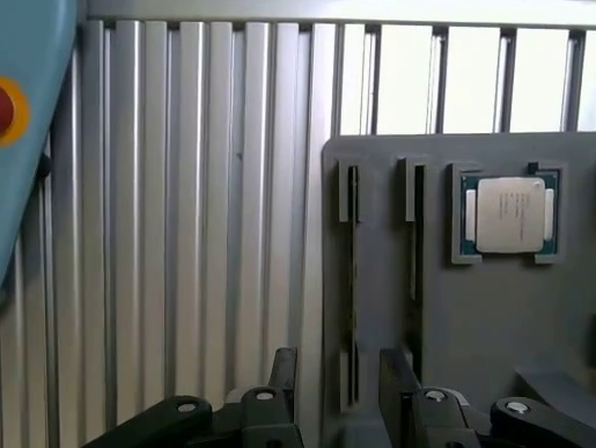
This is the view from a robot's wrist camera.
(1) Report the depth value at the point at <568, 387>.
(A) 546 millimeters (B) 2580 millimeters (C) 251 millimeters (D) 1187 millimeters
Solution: (C)
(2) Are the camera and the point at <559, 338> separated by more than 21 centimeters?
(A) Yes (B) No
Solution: (A)
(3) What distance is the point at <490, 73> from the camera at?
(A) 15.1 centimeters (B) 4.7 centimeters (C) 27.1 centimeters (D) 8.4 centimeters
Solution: (C)
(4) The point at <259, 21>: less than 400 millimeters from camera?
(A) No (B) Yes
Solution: (B)
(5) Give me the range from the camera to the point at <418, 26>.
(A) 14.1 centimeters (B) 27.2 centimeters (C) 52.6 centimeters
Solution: (B)
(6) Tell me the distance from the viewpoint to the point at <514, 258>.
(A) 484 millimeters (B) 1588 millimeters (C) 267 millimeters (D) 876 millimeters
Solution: (C)
